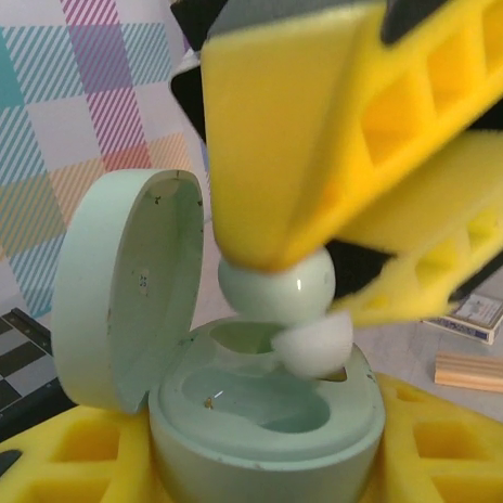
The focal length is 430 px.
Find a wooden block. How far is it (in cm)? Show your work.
Position in the image: (486, 373)
Opposite edges: (473, 389), (476, 355)
Size in pixels = sqrt((476 - 473)^2 + (389 - 355)^2) = 34 px
Actual size ≈ 3.0 cm
Depth = focal length * actual size / size in pixels = 430 * 3.0 / 34 = 37.9 cm
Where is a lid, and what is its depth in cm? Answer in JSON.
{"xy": [154, 280], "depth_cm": 8.2}
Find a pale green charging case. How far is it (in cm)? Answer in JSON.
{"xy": [243, 431], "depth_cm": 5.8}
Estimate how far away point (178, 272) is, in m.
0.093
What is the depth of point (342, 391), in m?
0.069
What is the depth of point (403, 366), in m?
0.394
